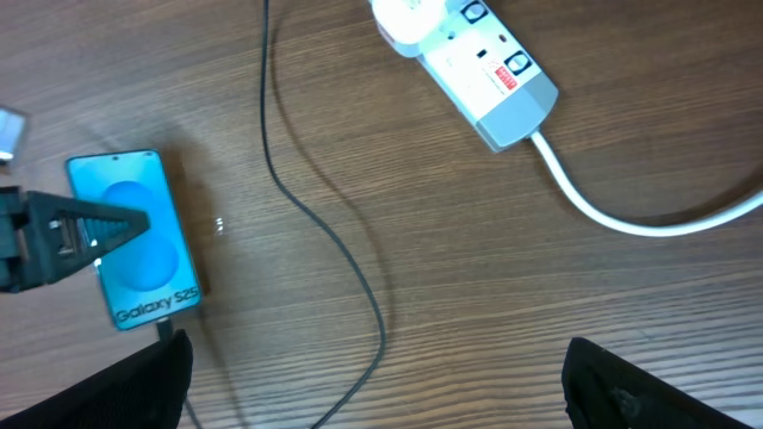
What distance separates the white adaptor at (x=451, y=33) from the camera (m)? 0.30
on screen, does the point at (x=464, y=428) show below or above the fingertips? below
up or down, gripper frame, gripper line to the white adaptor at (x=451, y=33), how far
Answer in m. up by 0.07
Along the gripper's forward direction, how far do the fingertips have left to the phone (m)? 0.20
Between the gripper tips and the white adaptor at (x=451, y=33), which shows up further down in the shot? the gripper tips
